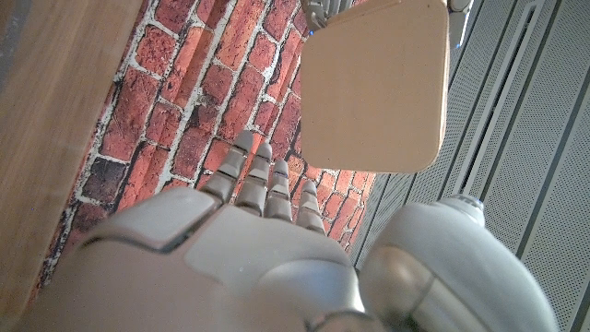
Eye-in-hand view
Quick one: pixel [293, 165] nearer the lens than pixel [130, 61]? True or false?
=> false
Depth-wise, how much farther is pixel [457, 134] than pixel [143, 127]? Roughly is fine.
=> Pixel [457, 134] is farther by 0.83 metres.
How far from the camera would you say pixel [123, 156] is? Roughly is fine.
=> It's about 0.46 metres away.
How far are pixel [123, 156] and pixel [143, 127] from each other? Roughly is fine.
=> My estimate is 0.07 metres.
